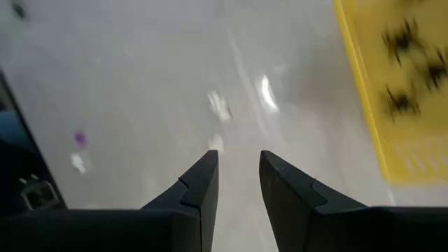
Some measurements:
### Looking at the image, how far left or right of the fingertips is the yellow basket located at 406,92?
0.147 m to the right

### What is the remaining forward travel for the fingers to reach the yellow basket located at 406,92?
0.096 m

